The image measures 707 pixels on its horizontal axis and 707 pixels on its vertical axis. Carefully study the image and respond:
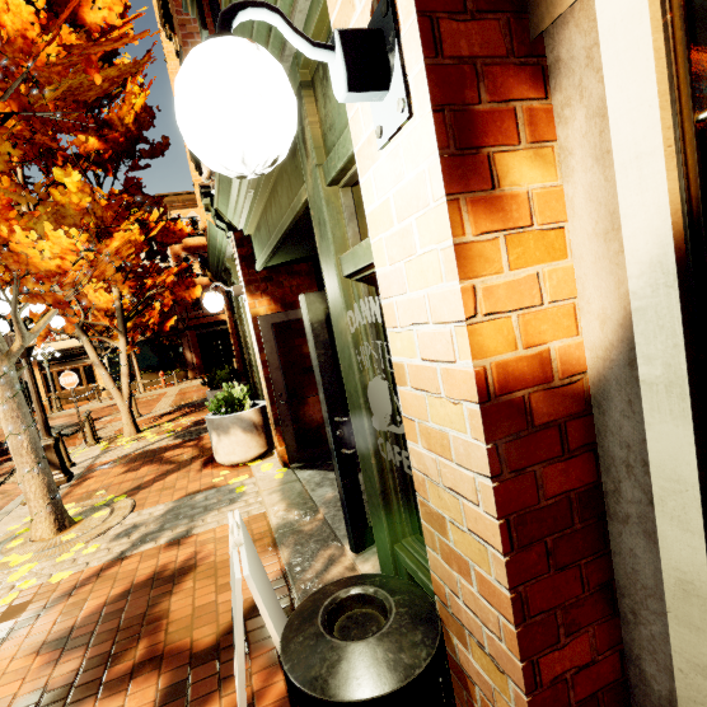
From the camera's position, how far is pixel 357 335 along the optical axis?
2.40 meters

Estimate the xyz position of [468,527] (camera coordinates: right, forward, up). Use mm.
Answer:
(359, 1289, -547)

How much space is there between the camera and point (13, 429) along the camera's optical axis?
4821 millimetres

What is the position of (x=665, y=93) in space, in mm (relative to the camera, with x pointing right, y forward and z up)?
(633, 873, 528)

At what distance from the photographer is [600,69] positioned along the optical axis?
1023 millimetres

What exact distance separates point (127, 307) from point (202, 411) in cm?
375

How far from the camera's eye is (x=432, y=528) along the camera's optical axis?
1537mm

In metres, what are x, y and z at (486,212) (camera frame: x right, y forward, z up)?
(0.35, 1.10, 0.37)

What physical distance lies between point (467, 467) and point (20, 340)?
220 inches

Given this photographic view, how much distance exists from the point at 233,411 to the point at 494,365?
19.9 ft

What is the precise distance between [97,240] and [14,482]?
5.75 metres

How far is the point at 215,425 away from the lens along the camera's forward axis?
6.35 m

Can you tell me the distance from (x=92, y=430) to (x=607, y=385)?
11950 millimetres

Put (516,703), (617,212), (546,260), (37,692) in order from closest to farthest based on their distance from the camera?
(617,212) < (546,260) < (516,703) < (37,692)

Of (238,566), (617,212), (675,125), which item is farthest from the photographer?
(238,566)

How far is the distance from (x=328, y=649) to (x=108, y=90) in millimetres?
8127

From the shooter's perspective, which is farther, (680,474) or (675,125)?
(680,474)

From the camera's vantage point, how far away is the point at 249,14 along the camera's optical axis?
1.05 metres

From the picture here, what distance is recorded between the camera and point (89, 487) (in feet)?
22.5

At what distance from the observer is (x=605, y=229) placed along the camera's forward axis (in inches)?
43.0

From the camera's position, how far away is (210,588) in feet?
11.2

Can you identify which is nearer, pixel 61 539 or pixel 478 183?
pixel 478 183

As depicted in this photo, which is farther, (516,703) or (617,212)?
(516,703)
